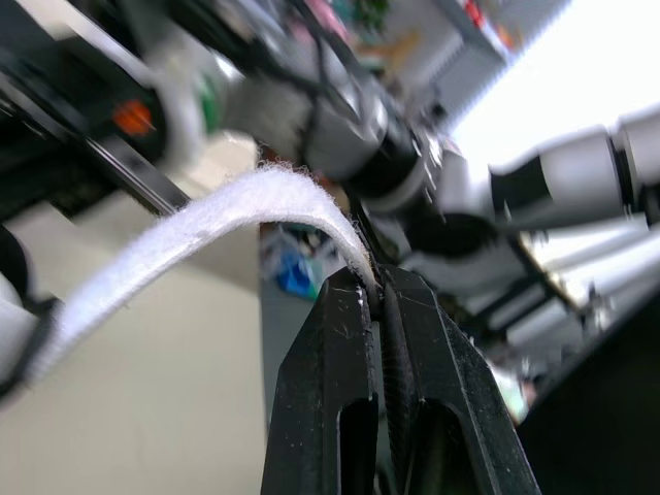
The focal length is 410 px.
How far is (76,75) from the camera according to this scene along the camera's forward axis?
4.87 inches

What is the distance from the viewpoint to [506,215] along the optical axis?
267 mm

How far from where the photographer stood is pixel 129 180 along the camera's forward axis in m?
0.127

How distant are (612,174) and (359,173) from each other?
0.147m

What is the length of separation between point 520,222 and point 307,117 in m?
0.156

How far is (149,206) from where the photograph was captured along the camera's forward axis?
0.130 m

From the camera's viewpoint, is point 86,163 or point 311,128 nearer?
point 86,163

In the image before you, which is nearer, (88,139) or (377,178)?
(88,139)

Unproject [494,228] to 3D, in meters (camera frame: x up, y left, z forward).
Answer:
(0.012, -0.109, 0.273)

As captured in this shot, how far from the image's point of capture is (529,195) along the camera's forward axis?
257mm

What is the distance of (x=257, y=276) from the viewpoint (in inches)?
10.56

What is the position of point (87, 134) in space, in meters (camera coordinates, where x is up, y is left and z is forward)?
(0.033, 0.073, 0.120)

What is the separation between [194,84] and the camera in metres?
0.151

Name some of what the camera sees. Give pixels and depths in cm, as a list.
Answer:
- white strap (207, 227): 6.5 cm

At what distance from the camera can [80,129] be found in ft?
0.388

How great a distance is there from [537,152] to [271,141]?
0.169m

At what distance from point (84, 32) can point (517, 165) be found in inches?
9.56

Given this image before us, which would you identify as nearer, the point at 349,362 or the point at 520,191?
the point at 349,362
